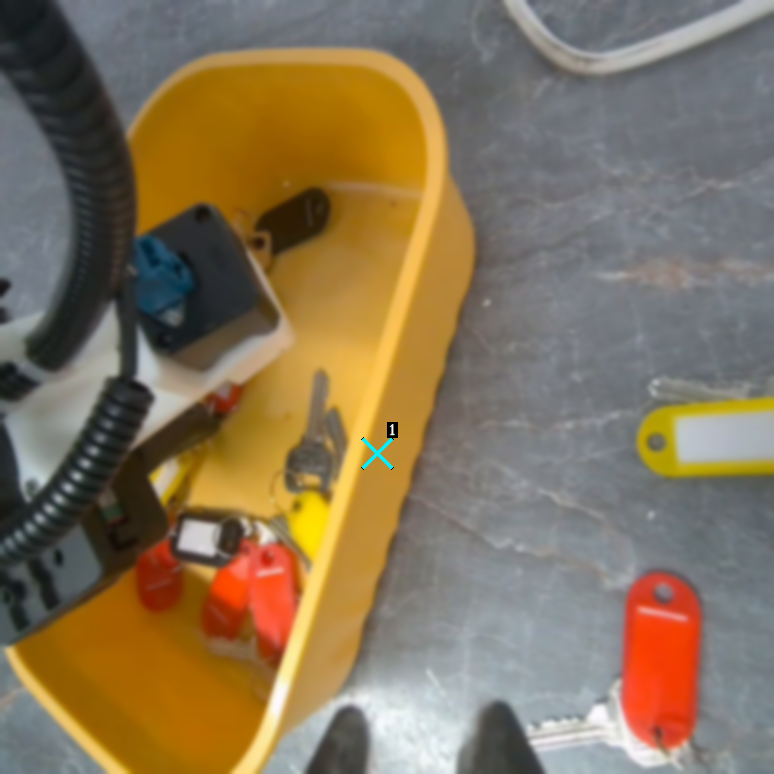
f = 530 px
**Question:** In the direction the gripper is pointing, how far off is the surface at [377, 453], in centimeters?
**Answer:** 8.4 cm

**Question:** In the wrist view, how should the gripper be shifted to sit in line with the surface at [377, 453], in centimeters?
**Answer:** left 1.6 cm; up 0.2 cm

